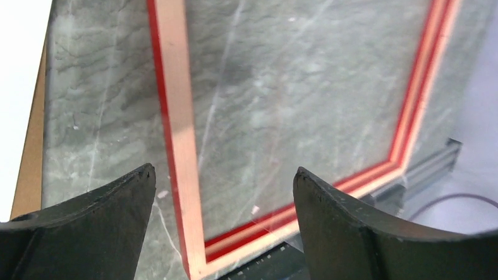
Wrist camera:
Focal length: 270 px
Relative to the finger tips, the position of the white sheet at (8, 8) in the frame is higher.
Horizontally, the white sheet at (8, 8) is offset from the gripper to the left.
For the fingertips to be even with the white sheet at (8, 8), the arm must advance 44mm.
